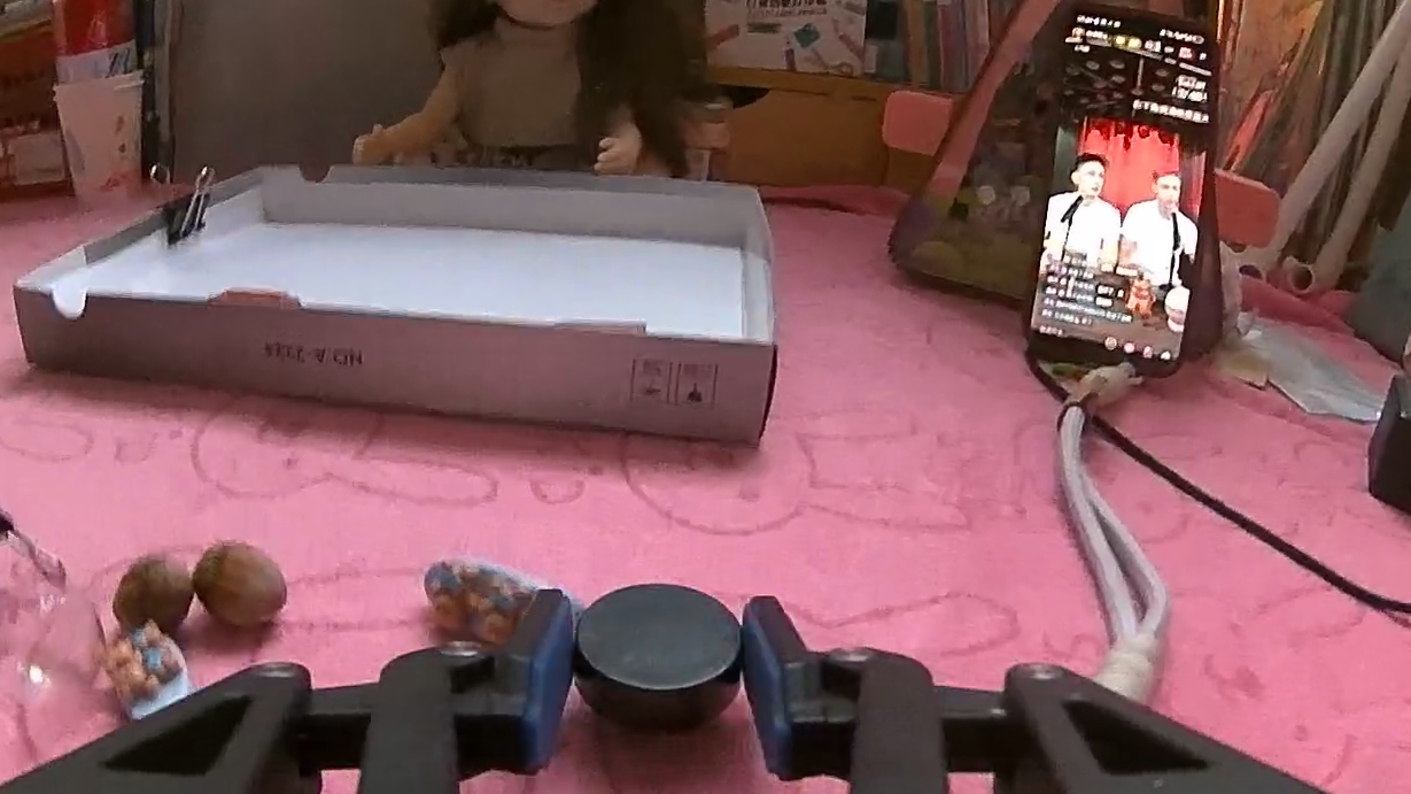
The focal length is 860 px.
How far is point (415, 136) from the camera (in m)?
0.519
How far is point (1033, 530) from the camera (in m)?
0.241
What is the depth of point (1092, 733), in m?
0.077
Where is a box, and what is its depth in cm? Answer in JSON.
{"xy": [776, 4], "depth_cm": 56.2}
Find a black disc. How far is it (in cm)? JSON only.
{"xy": [654, 647], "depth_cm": 14.4}
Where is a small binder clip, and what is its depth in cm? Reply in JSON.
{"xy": [183, 216], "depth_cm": 39.3}
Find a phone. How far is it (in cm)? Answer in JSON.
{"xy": [1133, 76], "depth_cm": 32.9}
